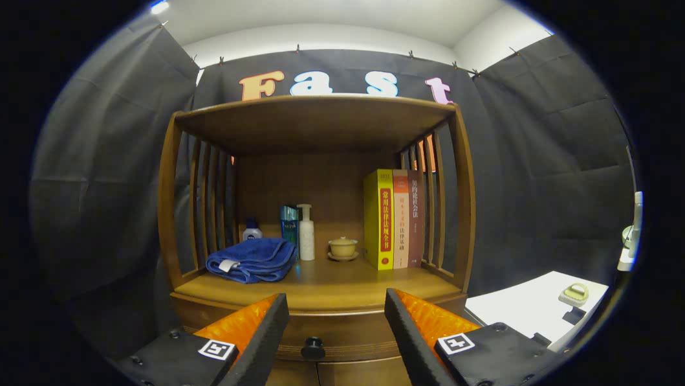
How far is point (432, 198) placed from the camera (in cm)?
50.7

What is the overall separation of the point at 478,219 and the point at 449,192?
0.923 ft

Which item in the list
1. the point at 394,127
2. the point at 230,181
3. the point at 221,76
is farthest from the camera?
the point at 221,76

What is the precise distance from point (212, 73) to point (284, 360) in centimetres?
158.7

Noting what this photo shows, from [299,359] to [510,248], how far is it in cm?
128.1

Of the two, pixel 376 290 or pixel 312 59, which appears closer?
pixel 376 290

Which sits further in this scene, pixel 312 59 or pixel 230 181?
pixel 312 59

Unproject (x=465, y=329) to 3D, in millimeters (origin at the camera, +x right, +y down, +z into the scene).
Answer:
(62, 74, 69)

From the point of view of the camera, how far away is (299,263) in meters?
0.562

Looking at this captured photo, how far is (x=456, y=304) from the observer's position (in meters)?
0.301

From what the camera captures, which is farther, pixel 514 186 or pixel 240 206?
pixel 514 186

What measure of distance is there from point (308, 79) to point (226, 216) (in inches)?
34.84

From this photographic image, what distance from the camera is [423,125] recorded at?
0.476 metres

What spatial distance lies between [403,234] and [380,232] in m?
0.064

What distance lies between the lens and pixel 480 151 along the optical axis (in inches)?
39.32

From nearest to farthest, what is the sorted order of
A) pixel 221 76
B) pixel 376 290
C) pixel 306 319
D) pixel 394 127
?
pixel 306 319
pixel 376 290
pixel 394 127
pixel 221 76

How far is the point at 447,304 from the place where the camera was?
301 millimetres

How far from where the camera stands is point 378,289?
1.234ft

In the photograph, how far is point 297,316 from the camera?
277mm

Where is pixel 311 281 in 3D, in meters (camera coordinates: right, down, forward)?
(-0.067, 0.220, 0.423)

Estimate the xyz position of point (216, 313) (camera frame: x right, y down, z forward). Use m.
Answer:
(-0.222, 0.238, 0.263)

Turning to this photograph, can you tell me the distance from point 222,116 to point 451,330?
1.661ft

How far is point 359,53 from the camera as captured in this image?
1031 millimetres
